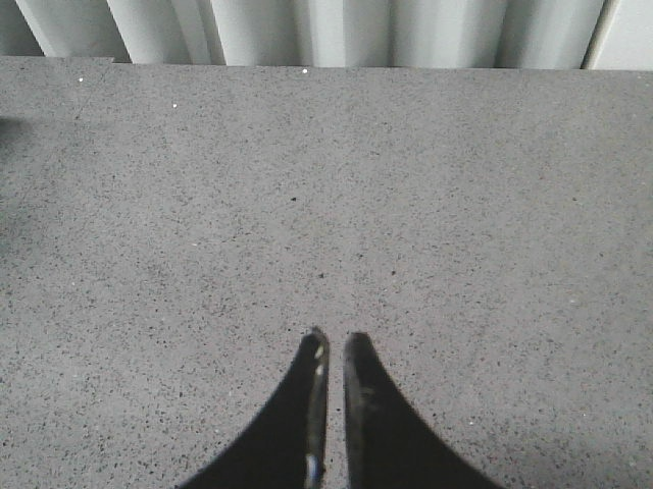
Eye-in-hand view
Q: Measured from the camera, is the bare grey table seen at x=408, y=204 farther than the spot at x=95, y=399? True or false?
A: true
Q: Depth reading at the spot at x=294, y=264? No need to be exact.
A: roughly 43 cm
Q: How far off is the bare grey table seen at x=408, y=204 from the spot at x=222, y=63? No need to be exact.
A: roughly 33 cm
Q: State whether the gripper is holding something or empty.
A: Empty
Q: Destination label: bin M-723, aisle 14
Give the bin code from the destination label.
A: M-723
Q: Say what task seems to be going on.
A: No clear task; nothing is being handled
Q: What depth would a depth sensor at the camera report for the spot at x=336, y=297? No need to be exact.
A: roughly 40 cm
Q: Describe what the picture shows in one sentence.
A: Two dark gripper fingers reach in from the bottom edge over a speckled grey surface, with a pale ridged panel along the top.
